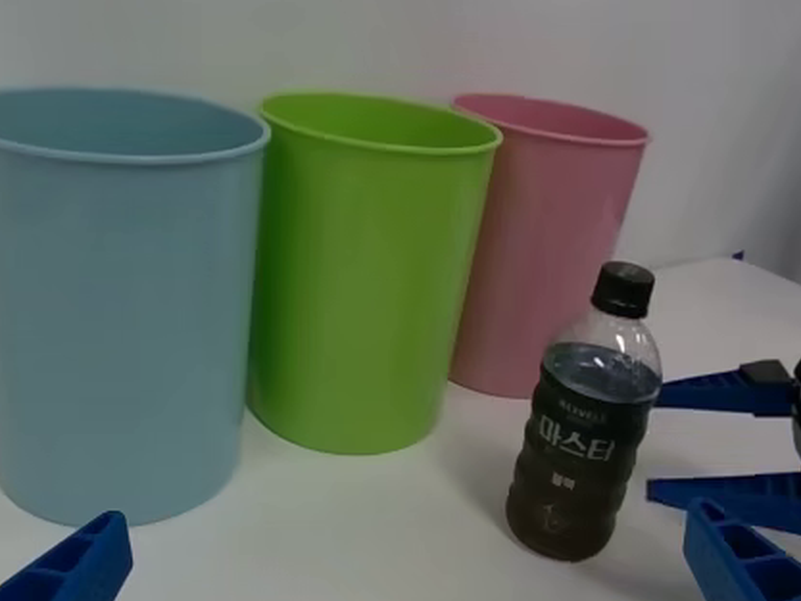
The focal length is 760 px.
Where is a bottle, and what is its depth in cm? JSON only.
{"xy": [590, 408], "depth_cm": 39.8}
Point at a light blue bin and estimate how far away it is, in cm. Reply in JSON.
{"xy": [110, 275], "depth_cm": 35.9}
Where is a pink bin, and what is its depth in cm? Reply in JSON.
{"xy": [559, 192], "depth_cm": 54.6}
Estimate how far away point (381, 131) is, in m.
0.57
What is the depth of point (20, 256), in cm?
35.2
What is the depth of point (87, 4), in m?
0.46
